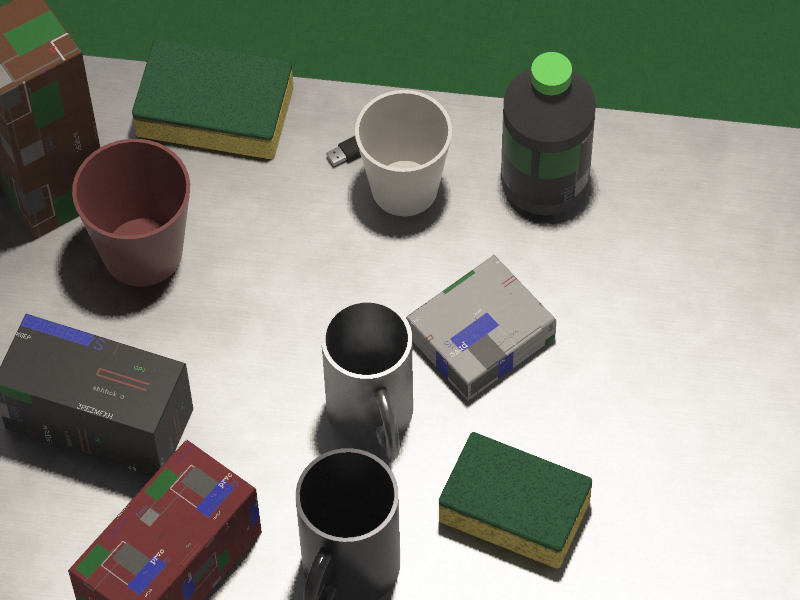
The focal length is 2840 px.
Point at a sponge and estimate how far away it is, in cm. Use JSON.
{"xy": [515, 499], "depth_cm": 205.9}
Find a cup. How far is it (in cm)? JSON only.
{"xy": [133, 207], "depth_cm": 220.6}
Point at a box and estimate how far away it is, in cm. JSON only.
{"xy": [481, 327], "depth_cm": 213.8}
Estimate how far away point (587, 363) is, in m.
2.15
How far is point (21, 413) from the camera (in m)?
2.10
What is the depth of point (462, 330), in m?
2.14
